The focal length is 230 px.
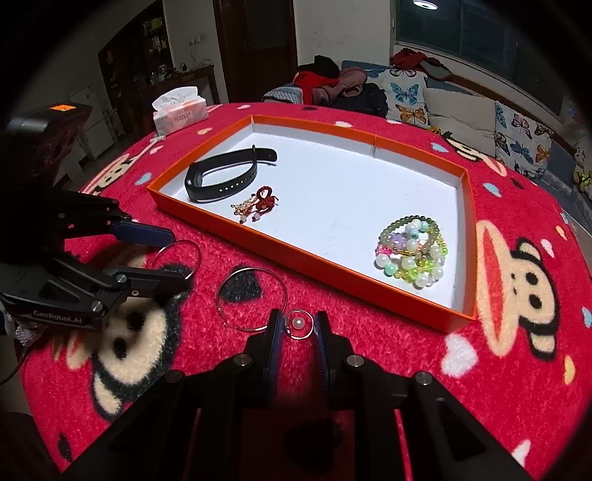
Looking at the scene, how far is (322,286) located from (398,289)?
55mm

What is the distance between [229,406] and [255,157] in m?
0.232

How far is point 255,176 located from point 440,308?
209mm

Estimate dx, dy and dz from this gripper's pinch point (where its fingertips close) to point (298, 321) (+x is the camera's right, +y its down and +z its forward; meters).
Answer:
(0.000, 0.006, 0.013)

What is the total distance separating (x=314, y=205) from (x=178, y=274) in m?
0.128

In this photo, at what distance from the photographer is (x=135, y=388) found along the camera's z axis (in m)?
0.107

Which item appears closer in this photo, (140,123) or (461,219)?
(461,219)

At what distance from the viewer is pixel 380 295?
130 mm

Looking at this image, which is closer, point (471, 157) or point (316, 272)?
point (316, 272)

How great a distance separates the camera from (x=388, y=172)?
0.763ft

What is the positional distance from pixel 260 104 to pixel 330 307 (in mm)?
501

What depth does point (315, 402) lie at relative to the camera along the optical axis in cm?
11.0

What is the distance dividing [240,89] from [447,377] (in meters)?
2.723

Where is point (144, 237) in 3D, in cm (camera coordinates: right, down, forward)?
(-13.0, -1.6, 16.3)

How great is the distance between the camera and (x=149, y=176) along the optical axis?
27.4 centimetres

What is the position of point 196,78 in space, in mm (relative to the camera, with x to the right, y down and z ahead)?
(-1041, -1838, 1649)

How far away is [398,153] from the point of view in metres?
0.231

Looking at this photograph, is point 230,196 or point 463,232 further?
point 230,196

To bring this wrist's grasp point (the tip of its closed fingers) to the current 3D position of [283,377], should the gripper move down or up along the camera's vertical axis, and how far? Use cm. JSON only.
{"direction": "down", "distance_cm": 3.5}

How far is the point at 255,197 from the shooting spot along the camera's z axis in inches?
8.40

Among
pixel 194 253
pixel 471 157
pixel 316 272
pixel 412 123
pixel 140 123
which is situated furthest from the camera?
pixel 140 123

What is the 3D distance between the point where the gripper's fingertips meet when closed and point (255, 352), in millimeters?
46

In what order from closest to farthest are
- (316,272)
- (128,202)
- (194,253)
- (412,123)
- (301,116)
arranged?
(316,272) < (194,253) < (128,202) < (301,116) < (412,123)

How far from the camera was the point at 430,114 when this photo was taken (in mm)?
1171

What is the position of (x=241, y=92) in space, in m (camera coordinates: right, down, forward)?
(-0.608, -1.785, 1.960)

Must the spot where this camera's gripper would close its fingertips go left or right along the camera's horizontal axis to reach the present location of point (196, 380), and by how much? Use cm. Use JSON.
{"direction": "left", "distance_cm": 3.9}

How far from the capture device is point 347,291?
148 millimetres
